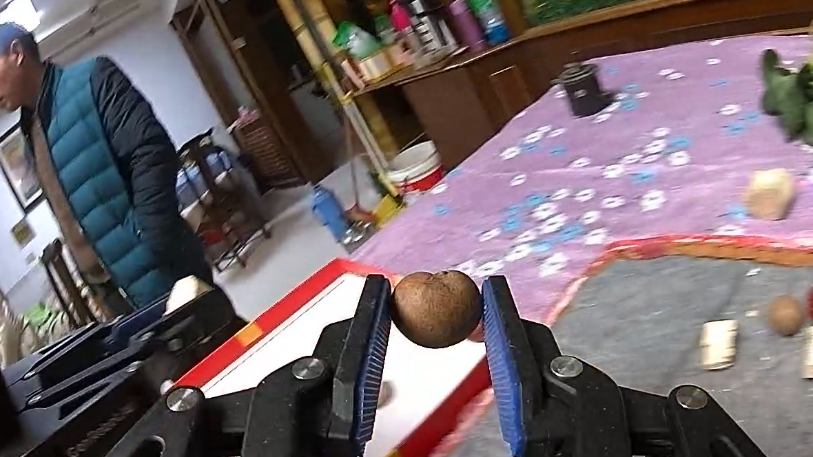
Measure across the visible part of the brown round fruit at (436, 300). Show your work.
Real span ≈ 2.1 cm
Endpoints: (435, 272), (438, 348)
Span in the image = √((438 - 435)² + (348 - 272)²) = 76 px
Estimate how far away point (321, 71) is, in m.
2.48
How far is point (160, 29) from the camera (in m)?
4.41
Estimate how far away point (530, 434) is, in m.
0.06
